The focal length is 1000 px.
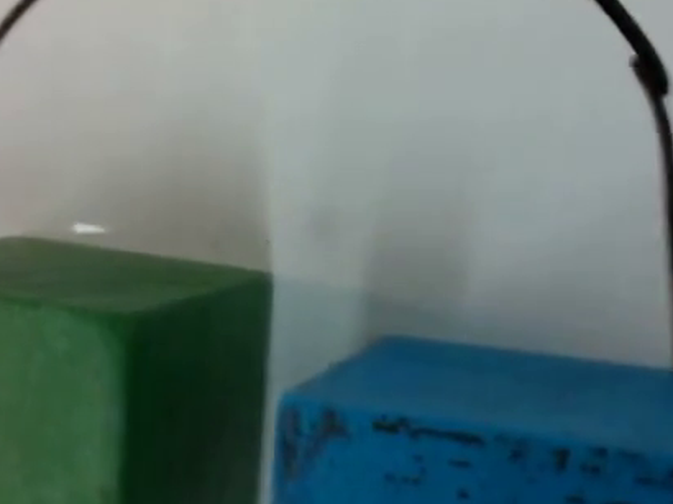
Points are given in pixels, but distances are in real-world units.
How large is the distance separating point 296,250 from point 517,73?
46mm

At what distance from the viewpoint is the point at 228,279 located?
0.522 ft

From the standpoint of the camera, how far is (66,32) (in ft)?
0.598

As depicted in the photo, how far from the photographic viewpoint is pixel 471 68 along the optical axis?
0.523ft

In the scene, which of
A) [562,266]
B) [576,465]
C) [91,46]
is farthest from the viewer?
[91,46]

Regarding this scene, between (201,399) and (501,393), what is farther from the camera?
(201,399)

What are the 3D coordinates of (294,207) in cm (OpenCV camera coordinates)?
(-0.7, -0.7, 17.0)

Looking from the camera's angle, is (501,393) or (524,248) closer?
(501,393)

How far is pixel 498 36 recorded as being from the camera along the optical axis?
158 millimetres

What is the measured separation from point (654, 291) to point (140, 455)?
8.0 centimetres

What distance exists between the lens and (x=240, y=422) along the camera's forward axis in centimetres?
16.3

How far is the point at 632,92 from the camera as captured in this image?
15.2 centimetres

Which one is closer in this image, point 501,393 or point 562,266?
point 501,393

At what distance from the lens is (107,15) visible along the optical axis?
0.588 feet

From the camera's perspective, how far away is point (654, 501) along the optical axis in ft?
0.333

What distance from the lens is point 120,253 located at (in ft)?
0.578

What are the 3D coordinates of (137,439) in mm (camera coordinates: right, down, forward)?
(-26, 24, 129)

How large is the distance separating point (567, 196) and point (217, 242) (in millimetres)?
60

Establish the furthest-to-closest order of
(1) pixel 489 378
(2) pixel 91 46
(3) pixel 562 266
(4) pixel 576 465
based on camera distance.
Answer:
(2) pixel 91 46 > (3) pixel 562 266 > (1) pixel 489 378 > (4) pixel 576 465

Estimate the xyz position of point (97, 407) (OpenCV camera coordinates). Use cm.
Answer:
(-3.0, 2.0, 12.6)

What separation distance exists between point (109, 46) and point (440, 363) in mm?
83

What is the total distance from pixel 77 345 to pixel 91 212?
2.37 inches
